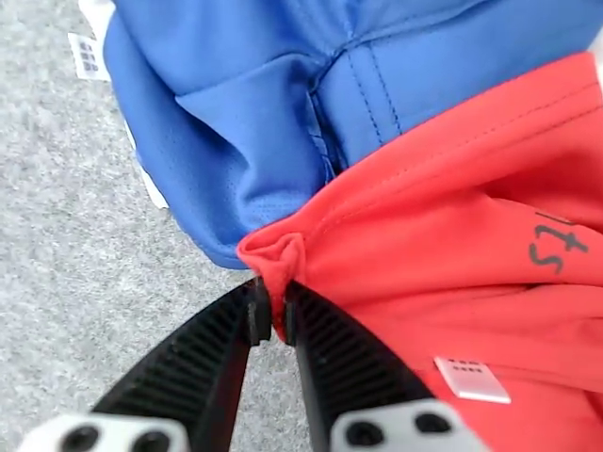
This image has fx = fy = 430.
Please report the distance between the lens and the spot at <571, 31>. I need it in centimetres. Leave out the unit.
Answer: 11.8
What distance separates the spot at <218, 356> from the camera (centimetres)? Leave out the unit.
Answer: 9.5
Guess how far the blue shirt at <246, 123> is from the lens. I need it in centimetres. Leave out the unit.
Answer: 10.6
Given the spot at <110, 55> and the spot at <352, 385>, return the one closer to the camera.
Answer: spot at <352, 385>
